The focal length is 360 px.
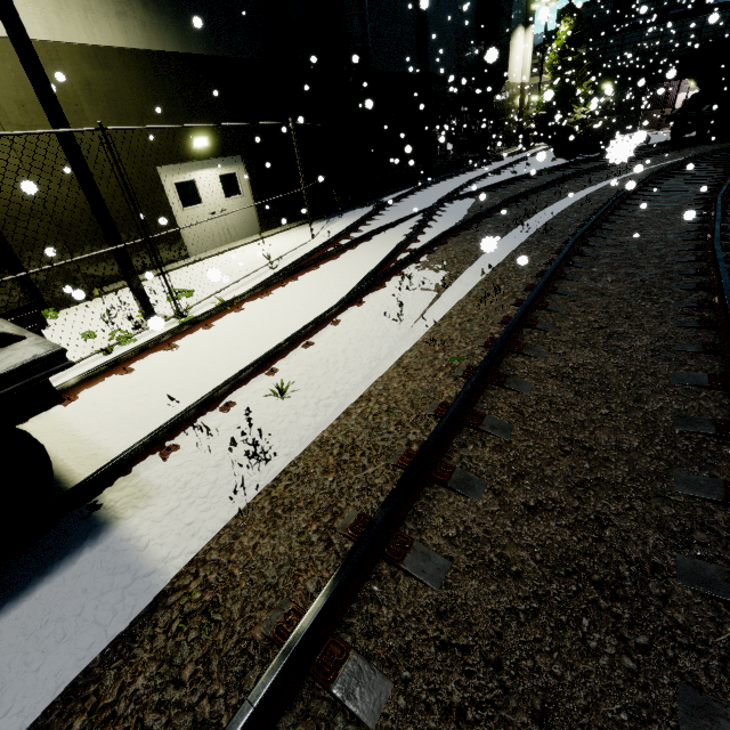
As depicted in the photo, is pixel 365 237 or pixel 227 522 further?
pixel 365 237

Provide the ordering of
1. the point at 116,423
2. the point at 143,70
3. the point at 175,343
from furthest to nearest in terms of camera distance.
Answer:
1. the point at 143,70
2. the point at 175,343
3. the point at 116,423

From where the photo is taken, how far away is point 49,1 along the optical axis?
7.63 meters

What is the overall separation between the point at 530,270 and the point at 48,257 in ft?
33.2

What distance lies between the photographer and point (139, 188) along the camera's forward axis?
971 centimetres

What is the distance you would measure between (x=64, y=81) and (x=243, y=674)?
11.7 m

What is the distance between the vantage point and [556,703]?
67.7 inches

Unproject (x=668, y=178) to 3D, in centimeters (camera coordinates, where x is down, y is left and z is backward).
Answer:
(-623, -1015, -1219)

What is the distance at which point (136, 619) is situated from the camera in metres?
2.37

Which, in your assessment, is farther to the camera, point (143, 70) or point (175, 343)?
point (143, 70)

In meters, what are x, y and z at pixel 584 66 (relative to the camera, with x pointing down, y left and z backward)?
(-24.03, -17.69, -29.41)

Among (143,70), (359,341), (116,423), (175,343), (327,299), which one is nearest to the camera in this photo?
(116,423)

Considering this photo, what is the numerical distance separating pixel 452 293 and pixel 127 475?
5.34m

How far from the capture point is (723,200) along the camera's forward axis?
28.5 ft

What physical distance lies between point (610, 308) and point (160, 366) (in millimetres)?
6208

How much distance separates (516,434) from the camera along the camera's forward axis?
321 cm

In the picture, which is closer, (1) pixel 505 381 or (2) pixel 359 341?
(1) pixel 505 381

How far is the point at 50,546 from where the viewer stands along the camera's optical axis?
272 centimetres

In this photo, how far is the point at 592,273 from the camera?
6.09 metres

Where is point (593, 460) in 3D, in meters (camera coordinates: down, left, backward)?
(0.75, -1.80, -2.87)

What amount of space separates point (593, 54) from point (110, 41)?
131 feet

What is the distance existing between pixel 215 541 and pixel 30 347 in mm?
1847

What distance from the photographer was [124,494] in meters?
3.07
